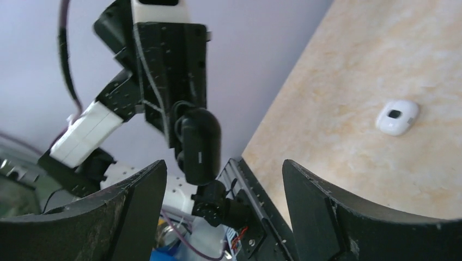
Is the case seen at (399, 118) leftward or rightward of the gripper?
=> right
Along the gripper's forward direction, how far do the fingertips have left to the case seen at (399, 118)?
=> about 5.5in
